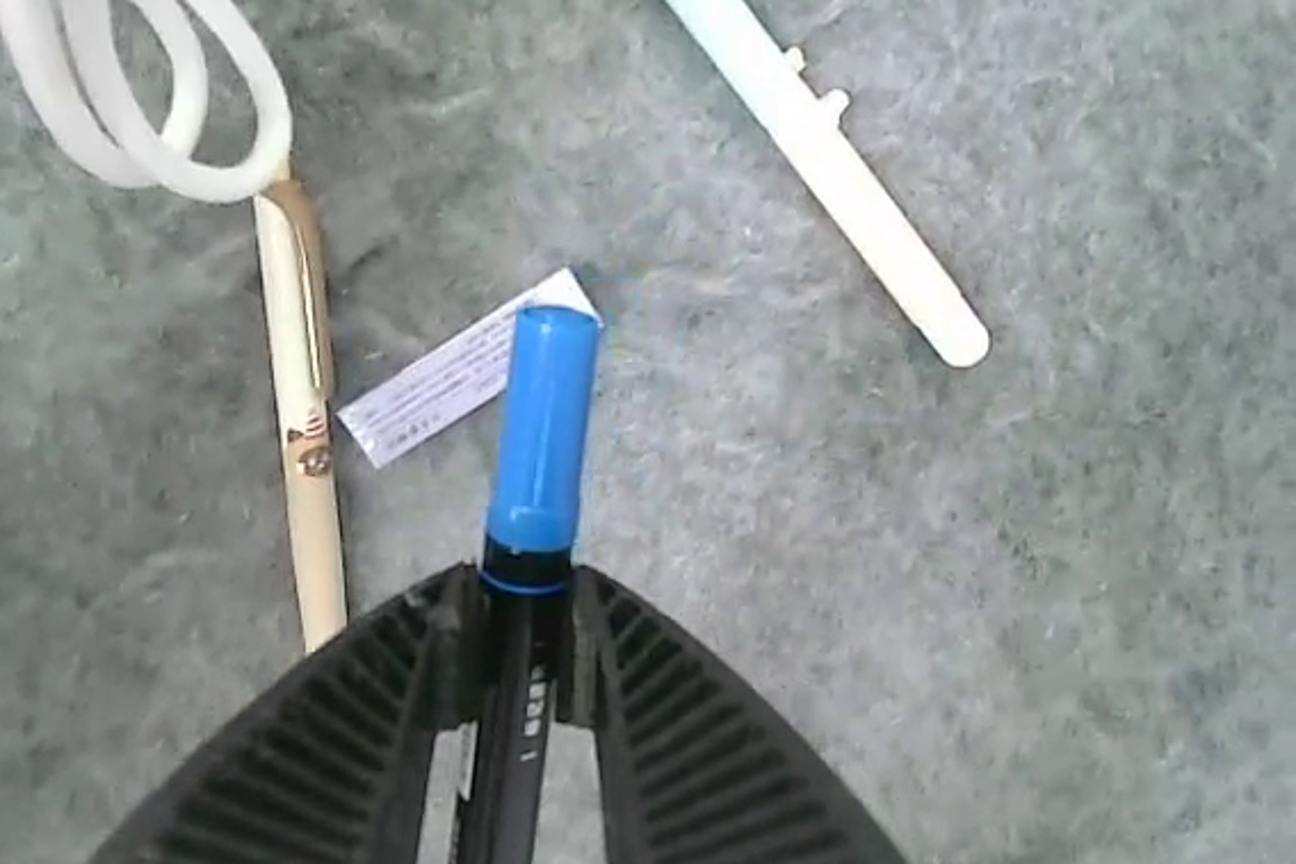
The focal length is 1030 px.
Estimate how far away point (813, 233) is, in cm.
23.9
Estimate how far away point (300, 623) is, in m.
0.26
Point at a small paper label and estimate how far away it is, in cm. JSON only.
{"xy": [439, 386], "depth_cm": 24.2}
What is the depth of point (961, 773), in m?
0.27
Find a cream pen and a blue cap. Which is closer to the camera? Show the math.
Cream pen: at (313, 514), depth ≈ 24.4 cm
Blue cap: at (541, 432), depth ≈ 12.7 cm
Comparison: 12.7 < 24.4
Closer to the camera: blue cap
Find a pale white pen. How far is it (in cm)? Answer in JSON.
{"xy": [788, 92], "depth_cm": 22.5}
